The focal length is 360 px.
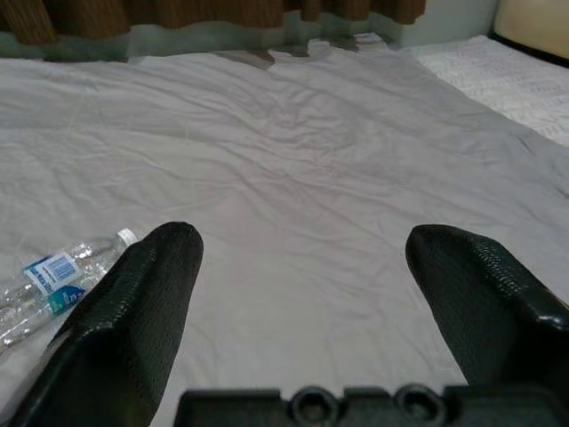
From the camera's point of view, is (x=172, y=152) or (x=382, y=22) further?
(x=382, y=22)

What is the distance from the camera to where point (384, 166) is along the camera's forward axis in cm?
59.6

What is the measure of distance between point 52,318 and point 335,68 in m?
0.808

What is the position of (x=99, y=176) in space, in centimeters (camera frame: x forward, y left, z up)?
(54.9, 28.5, 5.4)

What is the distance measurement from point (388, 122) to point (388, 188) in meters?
0.223

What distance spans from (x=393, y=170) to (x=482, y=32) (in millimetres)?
925

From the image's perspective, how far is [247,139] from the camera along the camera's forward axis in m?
0.659

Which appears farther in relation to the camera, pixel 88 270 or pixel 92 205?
pixel 92 205

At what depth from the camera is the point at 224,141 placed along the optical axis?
0.648 metres

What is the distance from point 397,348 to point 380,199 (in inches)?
9.27

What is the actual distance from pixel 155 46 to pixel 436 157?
29.32 inches

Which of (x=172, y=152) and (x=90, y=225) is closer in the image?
(x=90, y=225)

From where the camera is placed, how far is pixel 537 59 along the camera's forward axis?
1.023m

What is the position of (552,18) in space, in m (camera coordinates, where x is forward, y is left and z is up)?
(0.978, -0.721, 0.523)

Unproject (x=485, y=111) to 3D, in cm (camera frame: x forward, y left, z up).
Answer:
(75.2, -41.9, 20.9)

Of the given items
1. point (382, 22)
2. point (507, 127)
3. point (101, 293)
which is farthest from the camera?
point (382, 22)

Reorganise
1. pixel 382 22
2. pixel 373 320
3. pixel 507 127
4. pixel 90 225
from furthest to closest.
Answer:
pixel 382 22 > pixel 507 127 > pixel 90 225 > pixel 373 320

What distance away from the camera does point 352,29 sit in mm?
1036

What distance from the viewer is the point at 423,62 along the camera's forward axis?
3.329 feet

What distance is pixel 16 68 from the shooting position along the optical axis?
808 mm

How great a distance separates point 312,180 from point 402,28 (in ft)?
2.411

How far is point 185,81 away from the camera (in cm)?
82.9

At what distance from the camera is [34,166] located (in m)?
0.559
